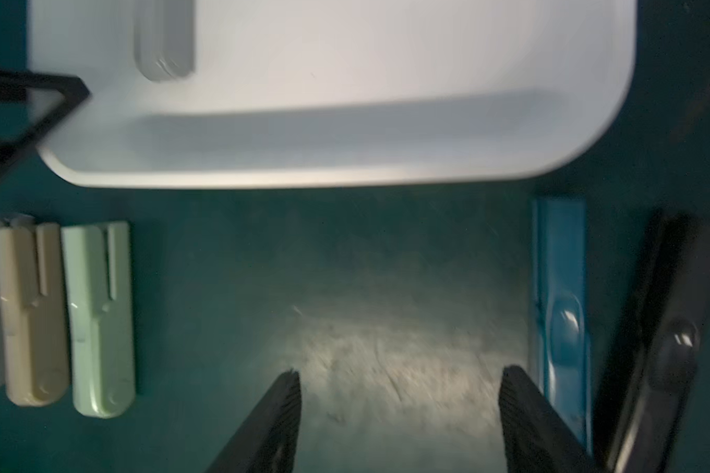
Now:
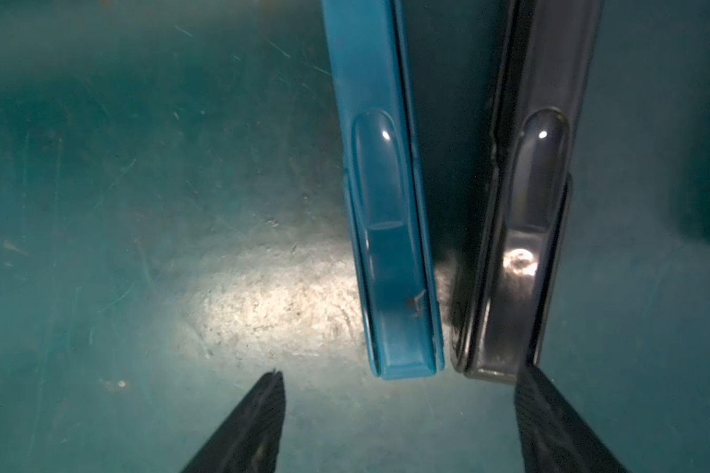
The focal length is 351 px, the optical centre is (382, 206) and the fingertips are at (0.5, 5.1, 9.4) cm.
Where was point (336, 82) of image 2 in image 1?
[549, 278]
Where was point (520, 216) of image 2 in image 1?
[660, 384]
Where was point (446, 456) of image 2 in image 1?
out of view
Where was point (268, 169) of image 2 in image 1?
[471, 299]
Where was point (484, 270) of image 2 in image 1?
[630, 412]
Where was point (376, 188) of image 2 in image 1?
[562, 343]
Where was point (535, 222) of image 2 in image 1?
[670, 390]
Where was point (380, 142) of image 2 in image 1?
[569, 317]
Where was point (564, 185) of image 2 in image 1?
[693, 370]
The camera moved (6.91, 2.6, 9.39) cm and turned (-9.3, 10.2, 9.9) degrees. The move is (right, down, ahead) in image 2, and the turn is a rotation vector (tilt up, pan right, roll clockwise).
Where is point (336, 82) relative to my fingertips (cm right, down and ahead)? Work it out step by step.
Same point in image 1: (549, 278)
Lens distortion: small
Without the rotation = (549, 278) rotated by (9.3, -10.2, -9.9) degrees = (480, 195)
Disparity in x = 480 − 336 = 144 px
Pixels from centre = 480 − 382 = 98 px
Depth = (focal length × move right − pixels from centre × move ahead) ÷ disparity = (351 × 6.91 − 98 × 9.39) ÷ 144 = (2425.41 − 920.22) ÷ 144 = 1505.19 ÷ 144 = 10.5 cm
Right of the camera ≈ -1.4 cm
Down from the camera ≈ -3.5 cm
From the fingertips = (right, down, depth) − fingertips = (-1.4, -3.5, 10.5) − (0.5, 5.1, 9.4) = (-1.9, -8.6, 1.1) cm
Would closing now pinch that exact spot? no
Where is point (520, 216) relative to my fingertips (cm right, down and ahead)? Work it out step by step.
Same point in image 1: (660, 384)
Lens distortion: small
Without the rotation = (660, 384) rotated by (9.3, -10.2, -9.9) degrees = (576, 266)
Disparity in x = 576 − 520 = 56 px
Pixels from centre = 576 − 382 = 194 px
Depth = (focal length × move right − pixels from centre × move ahead) ÷ disparity = (351 × 6.91 − 194 × 9.39) ÷ 56 = (2425.41 − 1821.66) ÷ 56 = 603.75 ÷ 56 = 10.8 cm
Right of the camera = (x − centre x) × depth ÷ focal length = (520 − 382) × 10.8 ÷ 351 = 4.2 cm
Down from the camera = (y − centre y) × depth ÷ focal length = (216 − 206) × 10.8 ÷ 351 = 0.3 cm
From the fingertips = (right, down, depth) − fingertips = (4.2, 0.3, 10.8) − (0.5, 5.1, 9.4) = (3.7, -4.8, 1.4) cm
Would closing now pinch that exact spot? no
